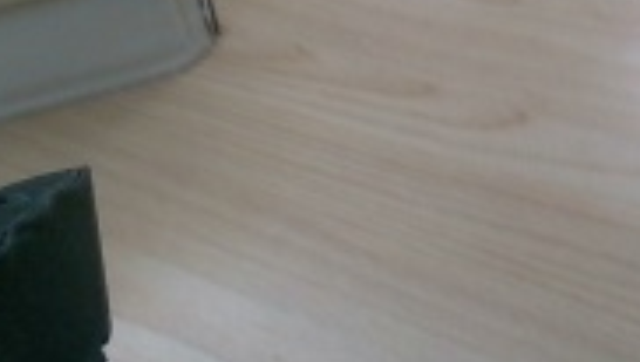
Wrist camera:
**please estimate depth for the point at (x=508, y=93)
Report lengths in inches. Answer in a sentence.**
The depth is 10.0 inches.

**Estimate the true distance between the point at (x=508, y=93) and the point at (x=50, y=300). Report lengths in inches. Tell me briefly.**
7.9 inches or so.

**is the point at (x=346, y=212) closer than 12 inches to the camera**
yes

